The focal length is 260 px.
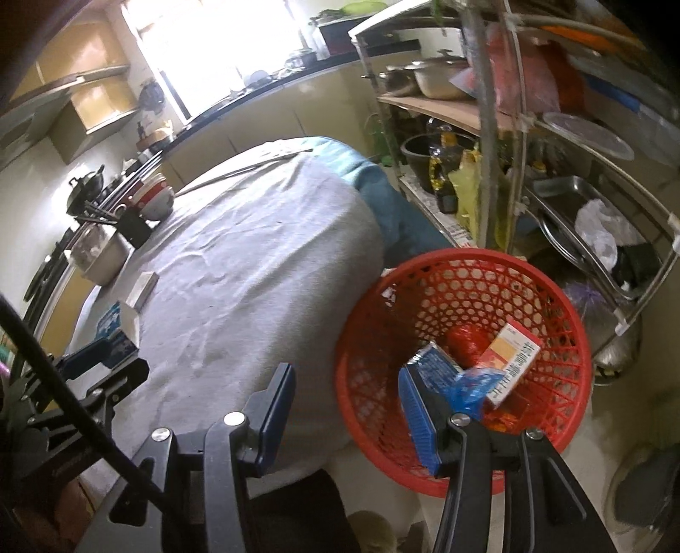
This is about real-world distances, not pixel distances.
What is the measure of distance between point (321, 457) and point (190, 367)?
15.0 cm

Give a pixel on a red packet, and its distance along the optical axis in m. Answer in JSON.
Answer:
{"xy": [467, 341], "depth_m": 0.295}

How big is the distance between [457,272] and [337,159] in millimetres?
254

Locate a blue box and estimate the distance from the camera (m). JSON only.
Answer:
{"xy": [433, 363], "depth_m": 0.287}

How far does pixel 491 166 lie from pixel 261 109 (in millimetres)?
1378

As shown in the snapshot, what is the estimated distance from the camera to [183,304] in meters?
0.28

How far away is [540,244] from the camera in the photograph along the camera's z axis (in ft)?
1.97

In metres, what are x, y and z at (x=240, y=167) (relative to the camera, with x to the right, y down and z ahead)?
(-0.254, -0.323, 0.546)

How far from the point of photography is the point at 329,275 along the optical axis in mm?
221

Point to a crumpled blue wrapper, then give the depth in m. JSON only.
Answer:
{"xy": [472, 384], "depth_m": 0.222}

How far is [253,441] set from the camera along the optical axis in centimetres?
6.9

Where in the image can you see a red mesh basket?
(467, 298)

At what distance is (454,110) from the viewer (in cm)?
44.7

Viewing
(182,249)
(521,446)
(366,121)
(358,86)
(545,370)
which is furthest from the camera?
(366,121)

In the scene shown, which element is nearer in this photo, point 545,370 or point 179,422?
point 179,422

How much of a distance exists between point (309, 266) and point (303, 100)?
58.00 inches

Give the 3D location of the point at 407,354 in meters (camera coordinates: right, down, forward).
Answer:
(0.081, 0.071, 0.327)

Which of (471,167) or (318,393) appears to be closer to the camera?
(318,393)

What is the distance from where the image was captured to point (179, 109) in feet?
4.50

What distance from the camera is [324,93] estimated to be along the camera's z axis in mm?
1156

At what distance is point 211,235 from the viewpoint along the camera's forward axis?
1.180 ft
